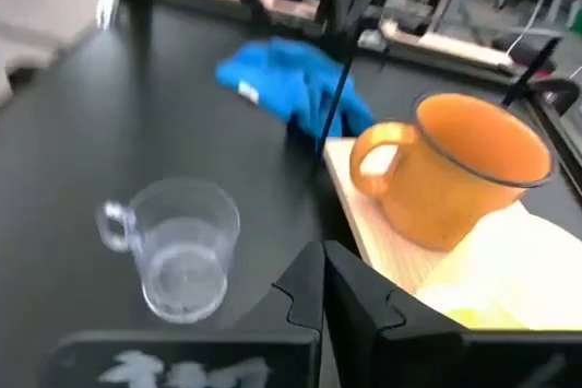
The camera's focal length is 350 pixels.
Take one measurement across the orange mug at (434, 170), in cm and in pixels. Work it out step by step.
Physical size ≈ 13.0 cm
Endpoints: (382, 208), (512, 114)
Size in the image = √((512 − 382)² + (208 − 114)²) = 160 px
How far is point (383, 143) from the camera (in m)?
0.27
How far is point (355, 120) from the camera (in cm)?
45.2
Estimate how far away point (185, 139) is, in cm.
39.4
